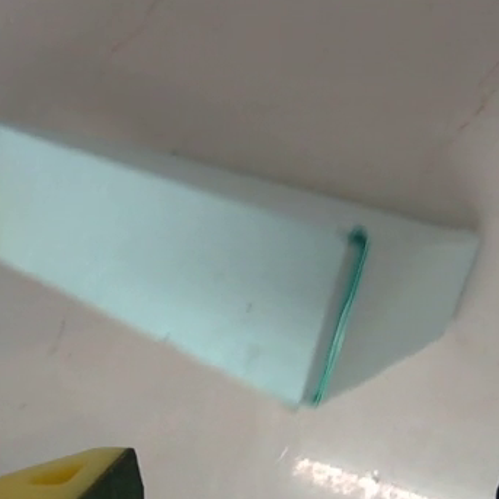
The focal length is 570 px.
### Estimate the left/right move needed to align the gripper with the thin crack at (136, 32). A rough figure will do.
Seen from the wrist camera, the thin crack at (136, 32) is offset from the fingertips by 9cm left.

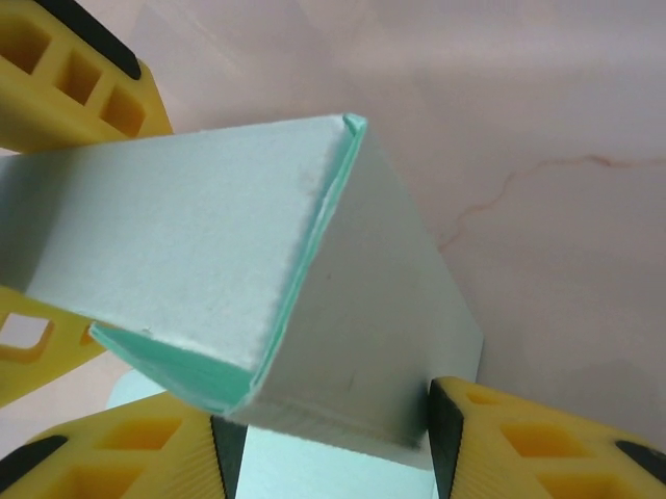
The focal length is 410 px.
### Estimate the left/right move needed to align the gripper with the paper box at (264, 269). A rough figure will do.
Seen from the wrist camera, the paper box at (264, 269) is offset from the fingertips by 1cm left.

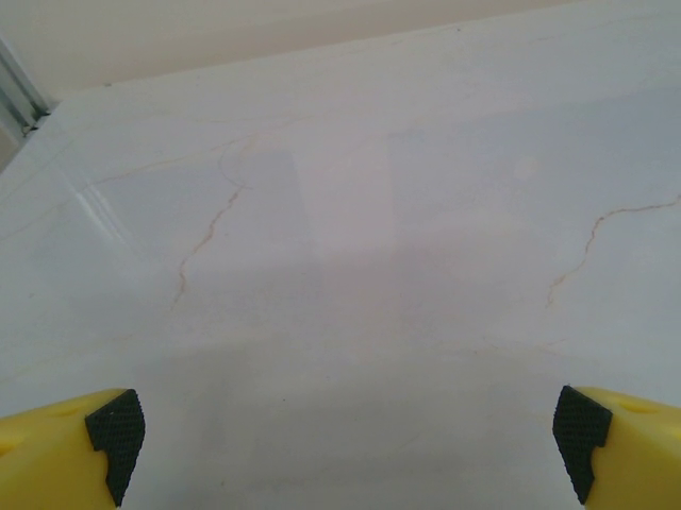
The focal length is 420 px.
### Estimate the left/right move needed to align the gripper with the thin crack at (572, 271). A rough figure will do.
Seen from the wrist camera, the thin crack at (572, 271) is offset from the fingertips by 10cm right.

